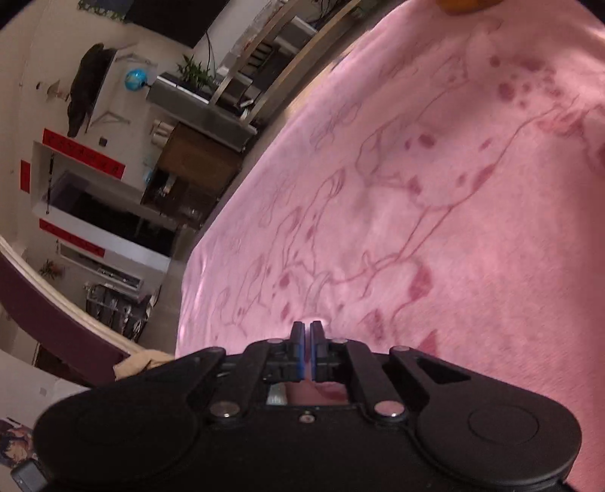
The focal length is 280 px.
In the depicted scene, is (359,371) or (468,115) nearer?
(359,371)

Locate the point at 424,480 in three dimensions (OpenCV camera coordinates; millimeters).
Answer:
(20, 38, 34)

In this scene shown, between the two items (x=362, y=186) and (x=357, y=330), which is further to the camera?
(x=362, y=186)

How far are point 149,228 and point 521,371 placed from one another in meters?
4.722

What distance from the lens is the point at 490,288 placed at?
3.78 inches

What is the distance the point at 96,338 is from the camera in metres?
0.378

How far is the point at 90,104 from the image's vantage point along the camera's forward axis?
1.507 m

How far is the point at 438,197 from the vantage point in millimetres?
133

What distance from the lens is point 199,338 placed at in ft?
1.099

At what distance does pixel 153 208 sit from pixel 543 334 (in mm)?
2764

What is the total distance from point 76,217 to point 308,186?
13.718 ft

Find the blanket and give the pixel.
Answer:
(434, 197)

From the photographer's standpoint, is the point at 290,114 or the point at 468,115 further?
the point at 290,114

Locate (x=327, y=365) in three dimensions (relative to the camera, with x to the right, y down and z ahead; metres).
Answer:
(0.007, 0.036, 0.093)

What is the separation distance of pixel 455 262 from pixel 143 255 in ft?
13.172

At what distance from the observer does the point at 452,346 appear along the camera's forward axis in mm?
101

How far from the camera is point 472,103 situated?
0.129 meters

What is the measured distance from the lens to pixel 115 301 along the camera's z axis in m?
3.583
